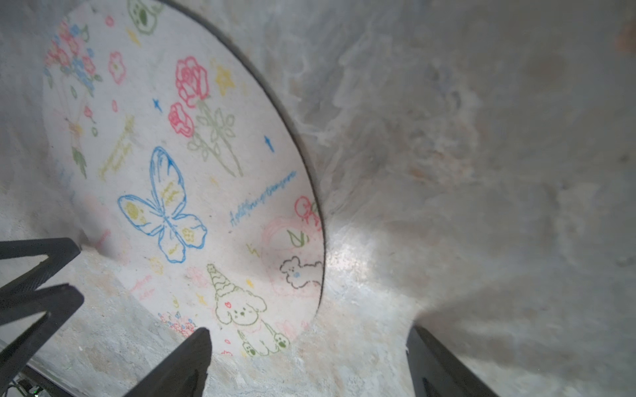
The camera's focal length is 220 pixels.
Which one is closer to the lens, the surface at 290,332 or the surface at 467,53, in this image?
The surface at 467,53
Compute the depth of the surface at 160,109 in camera coordinates. (Unit: cm)
10.3cm
What distance is the surface at 291,358 from the camera at, in cm?
13.2cm
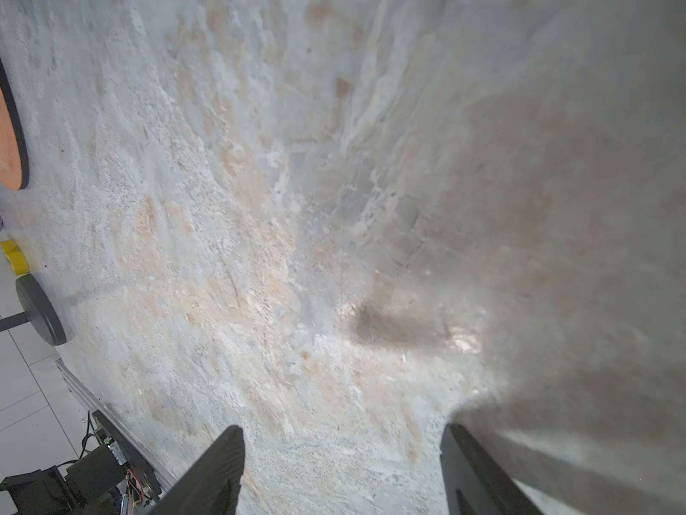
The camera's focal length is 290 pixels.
Which one is closer to the lens, the surface at 219,206 or the surface at 605,302, in this image?
The surface at 605,302
Compute the depth of the surface at 479,113 in camera coordinates. (Unit: cm)
6.4cm
What distance is the surface at 78,51 from the camera at, in cm?
15.6cm
